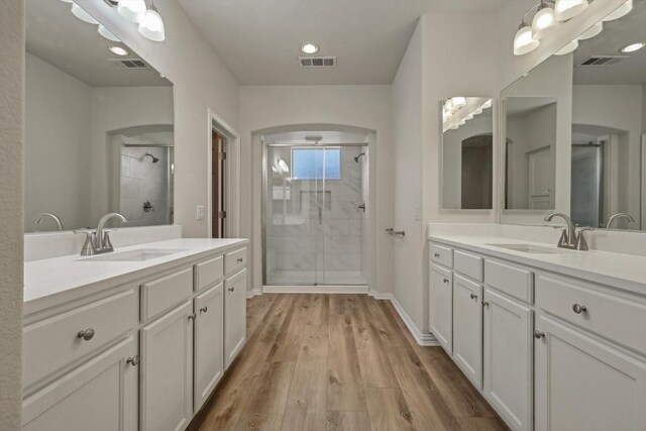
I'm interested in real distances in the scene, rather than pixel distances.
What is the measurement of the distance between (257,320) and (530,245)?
238 cm

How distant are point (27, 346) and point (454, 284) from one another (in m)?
2.00

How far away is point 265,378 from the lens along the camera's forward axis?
1930 millimetres

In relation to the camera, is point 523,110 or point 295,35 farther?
point 295,35

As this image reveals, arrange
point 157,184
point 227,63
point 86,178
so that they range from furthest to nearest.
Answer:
point 227,63 > point 157,184 > point 86,178

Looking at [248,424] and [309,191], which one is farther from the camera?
[309,191]

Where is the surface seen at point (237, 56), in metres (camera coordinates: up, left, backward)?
(1.65, 0.88, -3.14)

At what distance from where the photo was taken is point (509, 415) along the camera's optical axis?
1.36 metres

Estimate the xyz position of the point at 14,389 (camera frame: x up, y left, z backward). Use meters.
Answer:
(-0.26, 0.46, -0.45)

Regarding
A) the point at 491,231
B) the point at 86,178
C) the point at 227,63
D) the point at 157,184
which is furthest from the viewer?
the point at 227,63

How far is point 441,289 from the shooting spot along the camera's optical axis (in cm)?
220

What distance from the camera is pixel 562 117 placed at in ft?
5.90

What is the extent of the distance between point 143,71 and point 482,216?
264 centimetres

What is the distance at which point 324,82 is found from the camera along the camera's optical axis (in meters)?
3.73

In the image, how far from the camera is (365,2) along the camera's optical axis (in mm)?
2365

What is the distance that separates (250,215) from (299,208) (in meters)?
0.97

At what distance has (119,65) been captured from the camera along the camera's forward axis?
5.54ft

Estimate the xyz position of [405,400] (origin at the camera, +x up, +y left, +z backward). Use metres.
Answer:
(-1.03, -0.46, -1.70)

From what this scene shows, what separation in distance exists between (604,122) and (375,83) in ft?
8.57

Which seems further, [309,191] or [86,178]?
[309,191]

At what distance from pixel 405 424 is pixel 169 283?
1.31 meters

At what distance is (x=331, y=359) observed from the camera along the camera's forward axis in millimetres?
2172

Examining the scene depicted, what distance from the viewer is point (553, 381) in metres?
1.11
